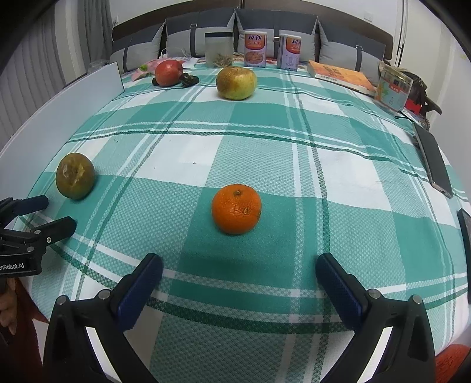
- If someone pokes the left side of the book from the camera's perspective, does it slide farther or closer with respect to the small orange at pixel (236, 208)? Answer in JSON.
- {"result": "farther"}
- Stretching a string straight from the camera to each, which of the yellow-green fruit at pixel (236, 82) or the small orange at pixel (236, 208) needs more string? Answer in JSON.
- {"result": "the yellow-green fruit"}
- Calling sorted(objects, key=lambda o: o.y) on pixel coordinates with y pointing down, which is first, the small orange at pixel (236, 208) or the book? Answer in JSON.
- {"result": "the book"}
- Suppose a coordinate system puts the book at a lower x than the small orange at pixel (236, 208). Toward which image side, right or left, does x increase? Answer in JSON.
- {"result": "left"}
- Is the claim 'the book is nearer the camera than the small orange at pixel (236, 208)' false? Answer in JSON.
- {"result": "yes"}
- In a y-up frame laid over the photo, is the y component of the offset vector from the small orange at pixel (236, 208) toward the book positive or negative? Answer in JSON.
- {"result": "positive"}
